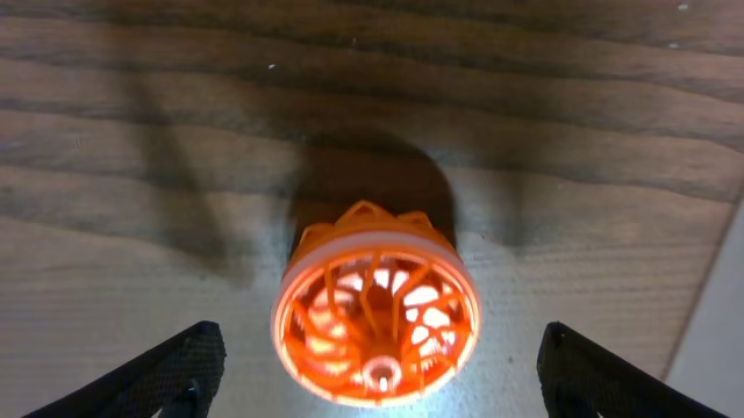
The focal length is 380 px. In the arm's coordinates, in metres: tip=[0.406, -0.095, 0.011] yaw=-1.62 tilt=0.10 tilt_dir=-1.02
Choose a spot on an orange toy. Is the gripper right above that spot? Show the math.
Orange toy: pixel (376, 314)
Going straight down, the gripper lands at: (370, 342)
Gap right in the picture ≈ 0.000 m
Gap up in the picture ≈ 0.014 m
Picture right, in the arm's axes = (cos(yaw), sin(yaw)) = (cos(-1.62), sin(-1.62)) = (-0.049, -0.999)
Picture up, in the arm's axes = (-sin(yaw), cos(yaw)) = (0.999, -0.049)
Move = gap right × picture right + gap up × picture up = 0.000 × (-0.049, -0.999) + 0.014 × (0.999, -0.049) = (0.014, -0.001) m
Target = tip + move = (0.406, -0.095) + (0.014, -0.001) = (0.420, -0.096) m
Length of the move = √(0.014² + (-0.001)²) = 0.014 m
Lined up (within 0.02 m)? 0.014 < 0.02, so yes
